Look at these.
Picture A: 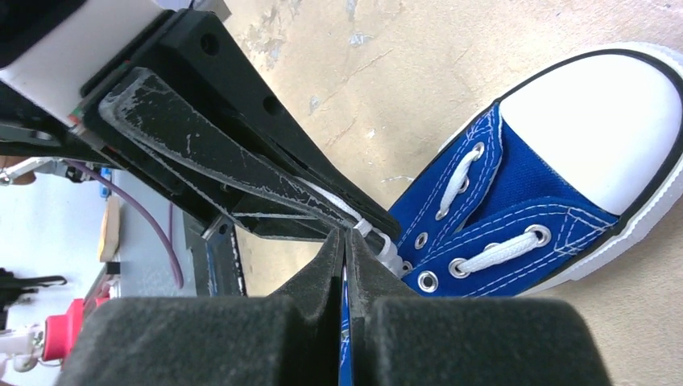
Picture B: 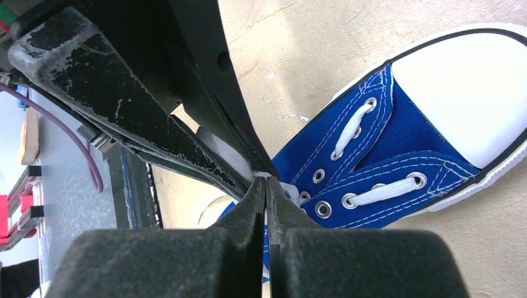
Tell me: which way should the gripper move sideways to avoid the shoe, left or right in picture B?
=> Left
